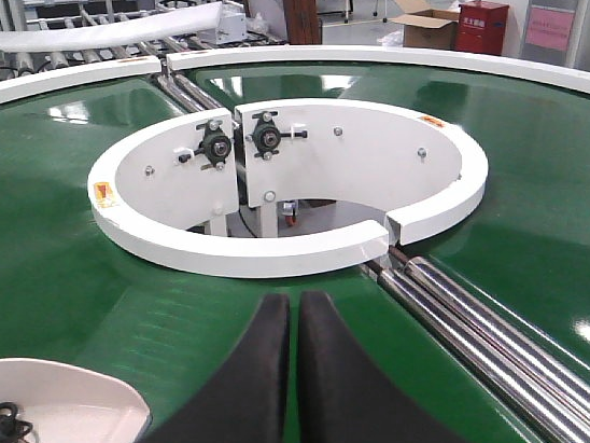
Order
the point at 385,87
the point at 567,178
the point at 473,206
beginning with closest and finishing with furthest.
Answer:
the point at 473,206
the point at 567,178
the point at 385,87

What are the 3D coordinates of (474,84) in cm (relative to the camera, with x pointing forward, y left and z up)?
(134.0, -45.2, 34.6)

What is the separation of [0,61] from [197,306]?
156.2 cm

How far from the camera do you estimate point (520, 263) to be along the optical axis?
66.9 cm

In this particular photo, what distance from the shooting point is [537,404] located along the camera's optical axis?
19.03 inches

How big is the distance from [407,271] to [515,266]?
0.133 m

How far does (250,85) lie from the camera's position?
55.10 inches

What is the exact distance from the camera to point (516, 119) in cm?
112.1

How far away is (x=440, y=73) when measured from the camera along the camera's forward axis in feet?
4.709

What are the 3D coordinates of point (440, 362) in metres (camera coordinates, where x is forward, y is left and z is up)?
(0.526, -0.141, -0.137)

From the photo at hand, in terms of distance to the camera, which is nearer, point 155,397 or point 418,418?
point 418,418

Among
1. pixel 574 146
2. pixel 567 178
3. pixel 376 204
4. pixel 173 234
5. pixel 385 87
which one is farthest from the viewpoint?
pixel 385 87

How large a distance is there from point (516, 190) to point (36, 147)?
86.8cm

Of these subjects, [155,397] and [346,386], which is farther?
[155,397]

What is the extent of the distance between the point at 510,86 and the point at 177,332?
1091 millimetres

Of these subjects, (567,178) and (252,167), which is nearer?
(567,178)

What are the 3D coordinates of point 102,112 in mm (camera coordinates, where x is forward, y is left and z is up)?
(1196, 433, 246)

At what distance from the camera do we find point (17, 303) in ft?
2.017

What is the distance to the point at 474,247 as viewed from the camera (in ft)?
2.302

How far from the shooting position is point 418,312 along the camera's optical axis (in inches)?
23.50

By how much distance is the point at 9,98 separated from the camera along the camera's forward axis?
1265 millimetres

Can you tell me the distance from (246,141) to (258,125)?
4.4 cm

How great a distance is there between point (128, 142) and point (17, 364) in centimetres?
53.3
